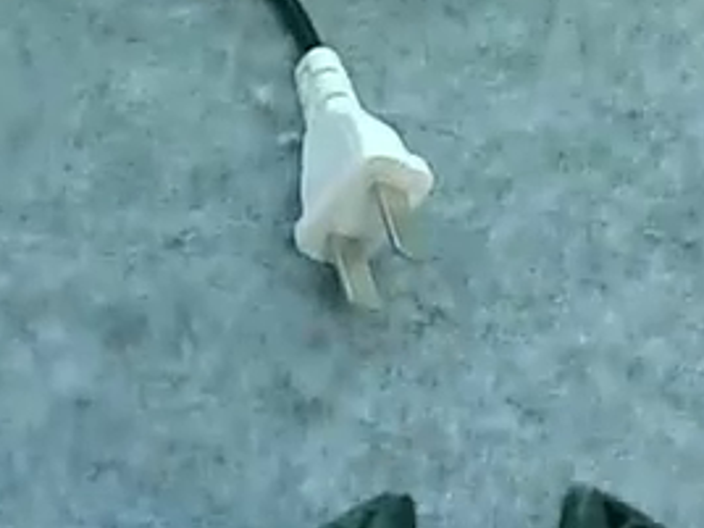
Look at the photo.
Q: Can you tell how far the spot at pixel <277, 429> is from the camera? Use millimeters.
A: 191 millimeters.
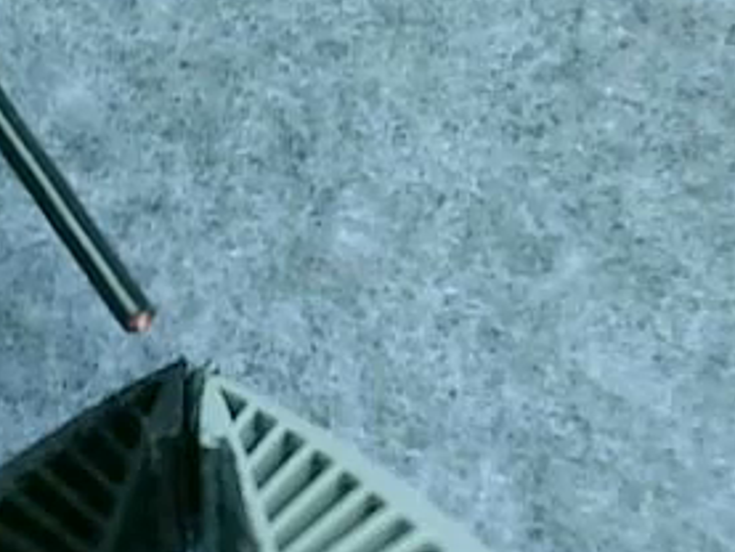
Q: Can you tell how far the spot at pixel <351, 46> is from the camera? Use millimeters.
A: 157 millimeters.
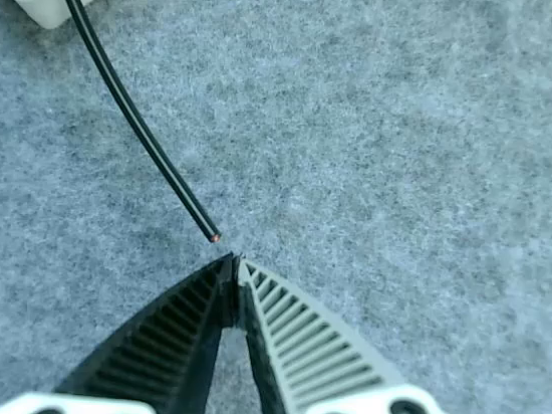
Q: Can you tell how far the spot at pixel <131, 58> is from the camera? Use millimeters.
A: 158 millimeters.
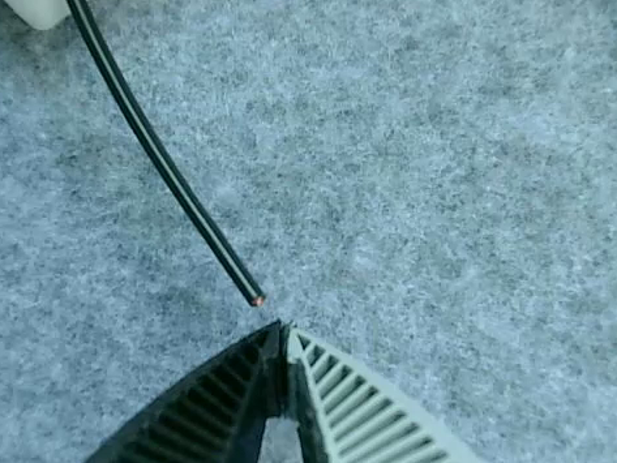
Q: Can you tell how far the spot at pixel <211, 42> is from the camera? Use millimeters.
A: 164 millimeters.
